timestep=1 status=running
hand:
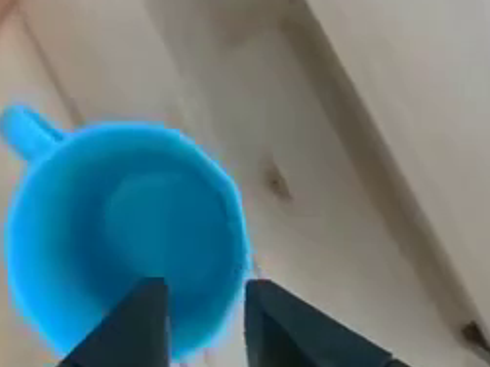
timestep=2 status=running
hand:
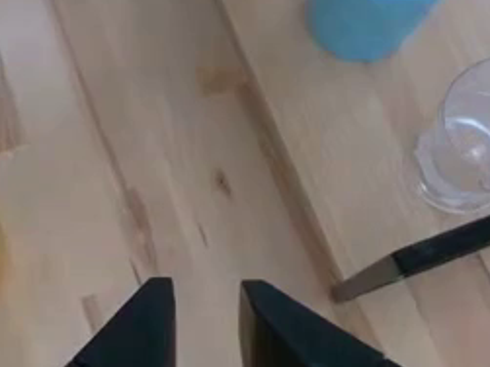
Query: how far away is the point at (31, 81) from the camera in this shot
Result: 49.3 centimeters
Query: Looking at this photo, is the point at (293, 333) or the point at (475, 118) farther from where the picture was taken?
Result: the point at (475, 118)
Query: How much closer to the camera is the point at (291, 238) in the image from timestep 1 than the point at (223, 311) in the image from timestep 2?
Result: 14.0 centimeters
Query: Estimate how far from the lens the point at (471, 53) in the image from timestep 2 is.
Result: 46.1 centimeters
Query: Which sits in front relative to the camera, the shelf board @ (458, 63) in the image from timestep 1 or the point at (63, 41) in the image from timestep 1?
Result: the shelf board @ (458, 63) in the image from timestep 1
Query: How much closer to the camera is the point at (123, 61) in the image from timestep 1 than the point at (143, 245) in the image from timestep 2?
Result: 14.6 centimeters
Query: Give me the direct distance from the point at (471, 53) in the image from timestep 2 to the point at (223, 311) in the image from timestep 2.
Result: 24.5 centimeters
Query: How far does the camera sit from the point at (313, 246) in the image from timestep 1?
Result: 31.2 centimeters
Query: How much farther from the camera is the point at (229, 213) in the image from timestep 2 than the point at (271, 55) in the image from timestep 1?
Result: 15.6 centimeters
